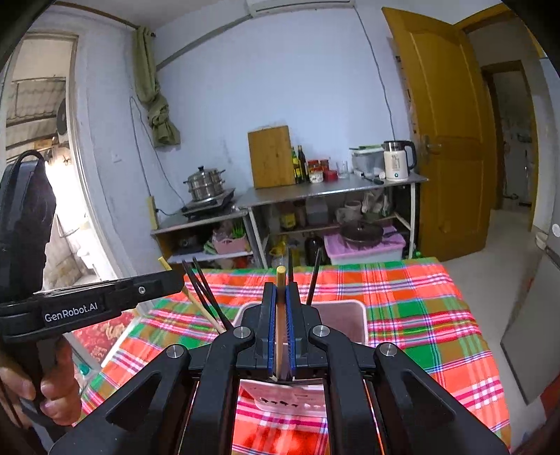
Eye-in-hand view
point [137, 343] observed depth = 14.3 in
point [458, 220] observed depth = 48.6 in
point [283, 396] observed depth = 7.5 in
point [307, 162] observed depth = 60.4 in
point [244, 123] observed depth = 58.8 in
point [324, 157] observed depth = 60.2 in
